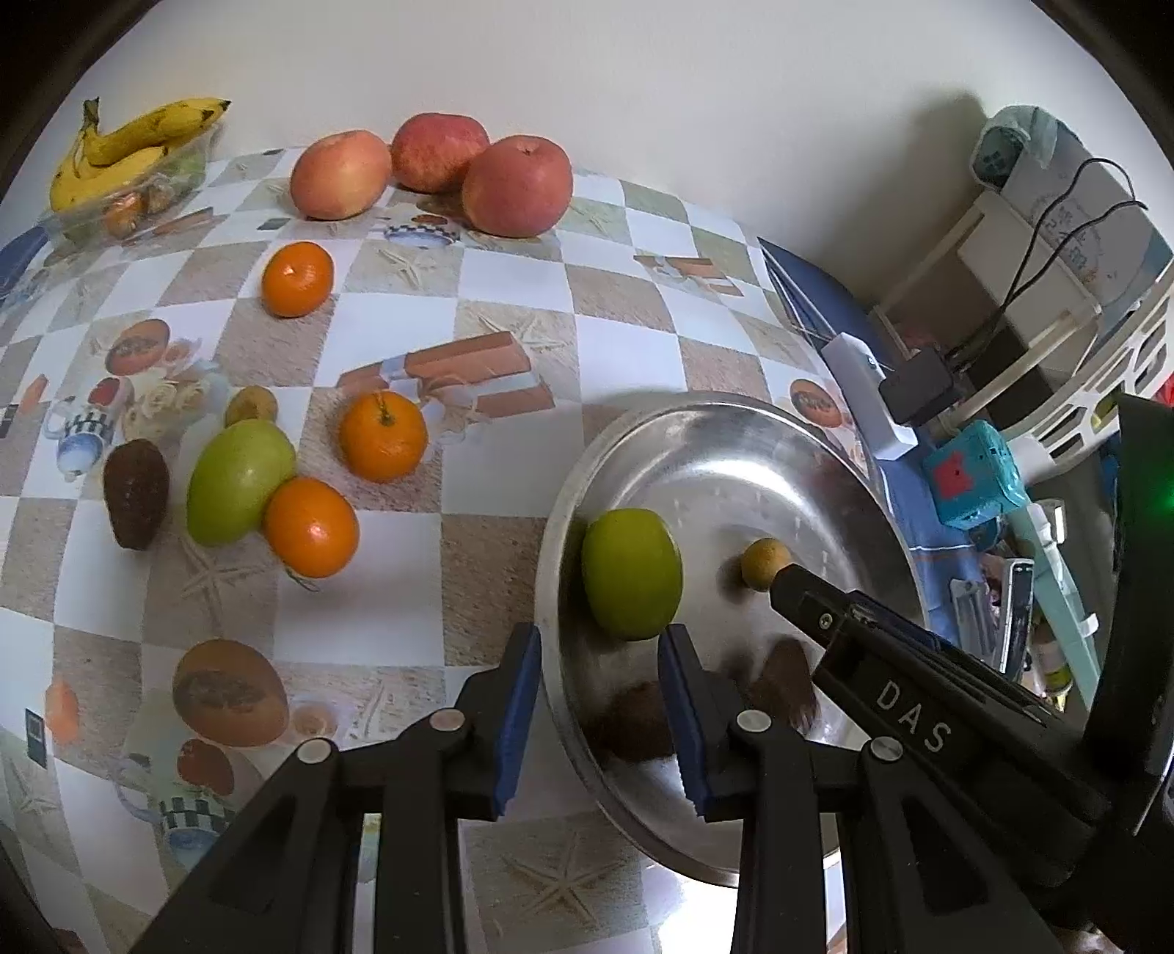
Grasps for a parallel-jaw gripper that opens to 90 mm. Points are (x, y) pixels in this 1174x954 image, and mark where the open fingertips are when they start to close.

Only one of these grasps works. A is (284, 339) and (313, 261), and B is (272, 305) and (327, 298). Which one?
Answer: A

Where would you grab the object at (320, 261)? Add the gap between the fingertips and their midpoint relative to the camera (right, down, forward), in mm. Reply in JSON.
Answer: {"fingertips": [[255, 307], [346, 289]], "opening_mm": 52, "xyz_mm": [-153, -114, 178]}

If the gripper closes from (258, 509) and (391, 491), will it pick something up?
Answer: No

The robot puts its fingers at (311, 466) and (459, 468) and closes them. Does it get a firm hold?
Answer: Yes

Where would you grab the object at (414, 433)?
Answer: [[318, 462], [451, 445]]

